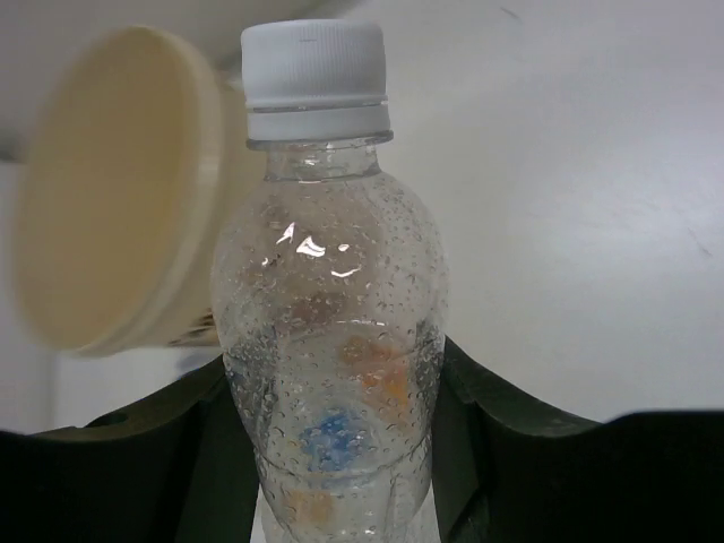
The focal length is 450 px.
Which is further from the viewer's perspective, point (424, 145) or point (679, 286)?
point (424, 145)

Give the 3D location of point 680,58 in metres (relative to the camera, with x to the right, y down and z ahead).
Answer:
(0.251, -0.172, 0.351)

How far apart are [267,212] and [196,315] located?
0.809 ft

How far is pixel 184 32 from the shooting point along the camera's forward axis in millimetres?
613

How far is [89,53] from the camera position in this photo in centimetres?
35.9

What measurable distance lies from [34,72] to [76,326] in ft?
1.811

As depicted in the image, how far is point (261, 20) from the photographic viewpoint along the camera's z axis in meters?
0.608

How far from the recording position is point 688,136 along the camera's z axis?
34.0 centimetres

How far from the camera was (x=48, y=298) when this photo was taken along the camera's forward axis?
0.339 m

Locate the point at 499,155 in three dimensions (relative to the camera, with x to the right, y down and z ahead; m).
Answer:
(0.127, -0.112, 0.418)

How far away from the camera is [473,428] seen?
0.226ft

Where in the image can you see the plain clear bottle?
(329, 284)

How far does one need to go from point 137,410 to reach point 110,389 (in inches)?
28.37

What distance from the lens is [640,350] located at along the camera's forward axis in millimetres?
333

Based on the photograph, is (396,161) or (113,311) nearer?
(113,311)

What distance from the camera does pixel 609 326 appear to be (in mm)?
347

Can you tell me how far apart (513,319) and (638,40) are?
0.256 m

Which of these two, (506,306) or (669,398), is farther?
(506,306)
